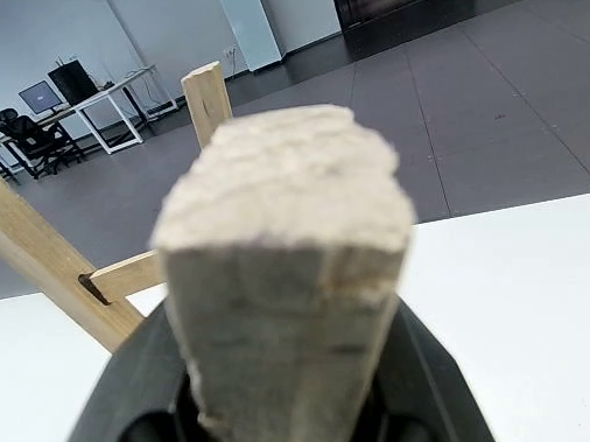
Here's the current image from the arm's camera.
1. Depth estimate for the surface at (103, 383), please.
5.8 cm, roughly.
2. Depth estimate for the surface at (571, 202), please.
32.7 cm, roughly.
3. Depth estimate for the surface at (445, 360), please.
6.4 cm, roughly.
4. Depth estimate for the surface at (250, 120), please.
7.4 cm, roughly.
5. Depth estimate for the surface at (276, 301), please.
4.9 cm, roughly.
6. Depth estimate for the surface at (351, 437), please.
6.3 cm, roughly.
